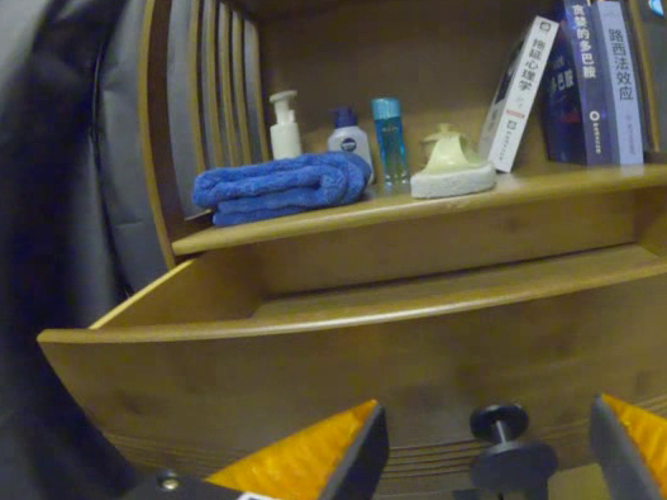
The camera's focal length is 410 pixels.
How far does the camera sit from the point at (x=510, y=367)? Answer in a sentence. The point at (x=510, y=367) sits about 0.157 metres away.
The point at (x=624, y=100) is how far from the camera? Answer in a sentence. I'd say 0.377 metres.
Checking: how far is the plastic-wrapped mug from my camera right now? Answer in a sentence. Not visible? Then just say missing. missing
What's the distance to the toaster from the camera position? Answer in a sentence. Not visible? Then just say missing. missing
